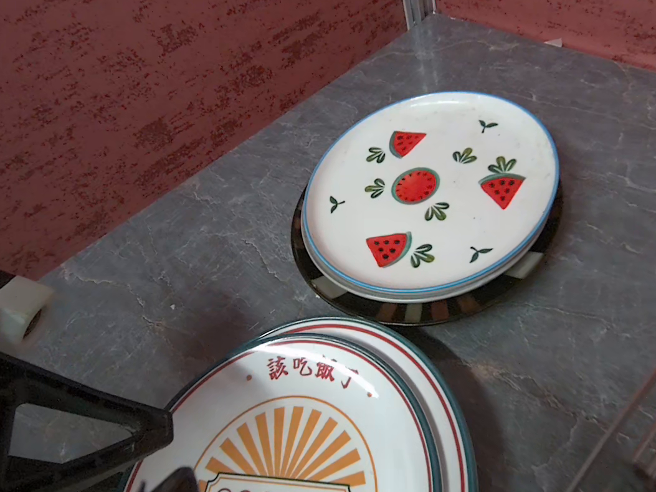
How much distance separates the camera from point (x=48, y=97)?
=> ~46.8 cm
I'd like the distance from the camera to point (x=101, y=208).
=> ~54.2 cm
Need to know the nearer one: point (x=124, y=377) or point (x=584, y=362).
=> point (x=584, y=362)
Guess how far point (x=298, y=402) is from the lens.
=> ~27.0 cm
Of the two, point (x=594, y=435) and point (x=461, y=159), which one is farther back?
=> point (x=461, y=159)
